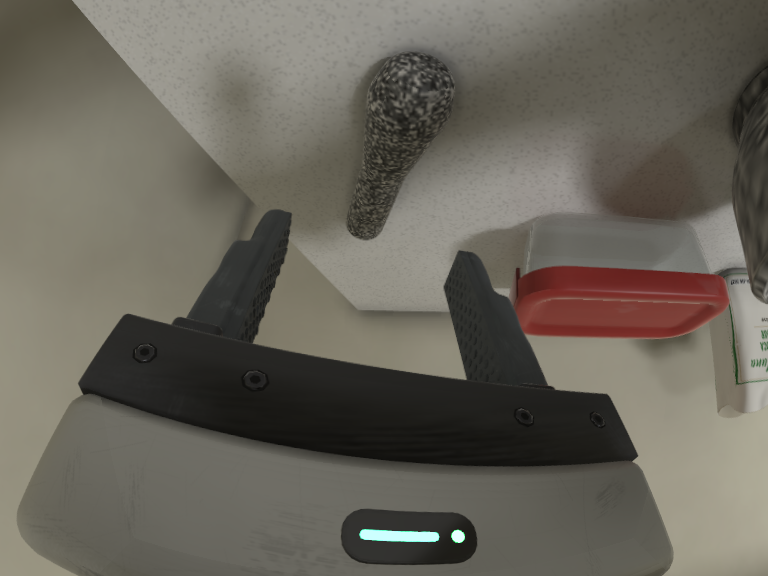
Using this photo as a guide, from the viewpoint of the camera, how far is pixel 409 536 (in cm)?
4.1

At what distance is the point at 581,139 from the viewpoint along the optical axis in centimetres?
17.4

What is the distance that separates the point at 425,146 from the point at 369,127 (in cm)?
2.7

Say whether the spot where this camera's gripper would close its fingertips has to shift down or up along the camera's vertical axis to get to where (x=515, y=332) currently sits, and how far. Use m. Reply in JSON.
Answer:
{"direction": "down", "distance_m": 0.029}

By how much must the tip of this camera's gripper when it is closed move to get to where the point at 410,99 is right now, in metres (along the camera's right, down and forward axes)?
(0.015, -0.059, -0.019)

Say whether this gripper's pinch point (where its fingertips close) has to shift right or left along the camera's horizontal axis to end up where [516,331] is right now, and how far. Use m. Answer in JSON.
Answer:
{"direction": "right", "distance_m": 0.047}

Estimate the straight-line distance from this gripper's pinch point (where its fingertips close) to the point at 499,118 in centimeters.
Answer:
10.2

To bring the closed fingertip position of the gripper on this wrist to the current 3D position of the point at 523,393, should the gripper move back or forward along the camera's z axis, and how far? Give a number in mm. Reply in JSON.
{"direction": "back", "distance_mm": 81}

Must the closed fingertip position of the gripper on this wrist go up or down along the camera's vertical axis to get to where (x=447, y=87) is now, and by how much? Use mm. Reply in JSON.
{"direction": "up", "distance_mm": 66}

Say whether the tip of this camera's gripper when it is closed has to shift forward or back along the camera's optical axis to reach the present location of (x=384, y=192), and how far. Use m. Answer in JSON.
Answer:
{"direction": "forward", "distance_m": 0.052}

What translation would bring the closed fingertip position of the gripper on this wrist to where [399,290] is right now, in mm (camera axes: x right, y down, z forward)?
(22, 18, 259)

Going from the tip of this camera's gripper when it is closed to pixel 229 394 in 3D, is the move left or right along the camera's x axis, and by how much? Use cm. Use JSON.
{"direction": "left", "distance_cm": 2.0}

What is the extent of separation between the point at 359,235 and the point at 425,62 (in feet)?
0.46

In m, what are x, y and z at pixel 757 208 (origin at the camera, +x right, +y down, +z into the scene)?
(0.157, -0.033, 0.096)

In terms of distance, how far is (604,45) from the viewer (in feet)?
0.39

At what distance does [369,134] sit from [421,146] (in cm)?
2.5

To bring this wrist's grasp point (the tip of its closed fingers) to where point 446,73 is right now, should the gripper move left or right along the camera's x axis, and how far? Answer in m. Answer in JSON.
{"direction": "right", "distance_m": 0.031}

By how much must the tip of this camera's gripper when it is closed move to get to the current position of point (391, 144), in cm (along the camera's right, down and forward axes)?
(0.8, -4.9, 0.6)

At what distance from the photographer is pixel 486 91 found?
0.525ft

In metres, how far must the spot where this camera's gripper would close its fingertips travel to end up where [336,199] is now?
0.13
